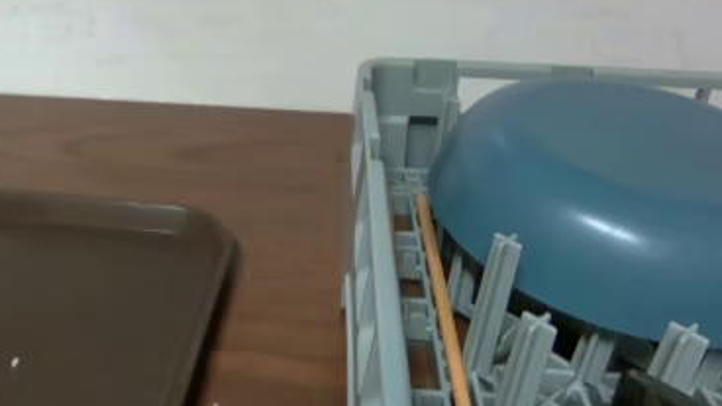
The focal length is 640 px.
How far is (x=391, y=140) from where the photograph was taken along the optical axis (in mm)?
482

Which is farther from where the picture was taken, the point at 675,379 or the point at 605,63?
the point at 605,63

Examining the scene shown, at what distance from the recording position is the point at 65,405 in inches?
11.42

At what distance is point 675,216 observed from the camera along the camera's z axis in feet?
0.948

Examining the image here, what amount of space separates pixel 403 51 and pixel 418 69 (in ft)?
0.462

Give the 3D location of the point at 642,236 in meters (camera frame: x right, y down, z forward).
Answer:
(0.117, 0.014, 0.285)

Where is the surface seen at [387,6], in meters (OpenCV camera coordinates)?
(0.022, -0.176, 0.576)

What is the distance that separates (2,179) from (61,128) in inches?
3.98

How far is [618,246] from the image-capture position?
0.934ft

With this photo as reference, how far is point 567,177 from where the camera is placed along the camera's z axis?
0.305 m

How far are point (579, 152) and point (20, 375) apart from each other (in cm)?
29.8

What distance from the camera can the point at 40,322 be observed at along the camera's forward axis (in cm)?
33.5

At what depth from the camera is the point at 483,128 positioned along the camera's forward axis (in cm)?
35.1

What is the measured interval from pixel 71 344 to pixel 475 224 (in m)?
0.220

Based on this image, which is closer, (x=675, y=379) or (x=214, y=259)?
(x=675, y=379)

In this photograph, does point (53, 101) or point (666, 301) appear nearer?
point (666, 301)

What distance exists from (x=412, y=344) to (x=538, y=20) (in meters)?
0.362

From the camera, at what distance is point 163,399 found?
0.296 meters

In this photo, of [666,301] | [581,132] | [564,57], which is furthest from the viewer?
[564,57]

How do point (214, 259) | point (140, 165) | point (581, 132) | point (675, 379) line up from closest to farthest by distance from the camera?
point (675, 379) < point (581, 132) < point (214, 259) < point (140, 165)

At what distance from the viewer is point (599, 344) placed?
0.304 meters

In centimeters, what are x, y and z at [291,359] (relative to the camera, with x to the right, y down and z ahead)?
(-3.8, 8.3, 33.7)

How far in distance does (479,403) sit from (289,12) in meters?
0.401
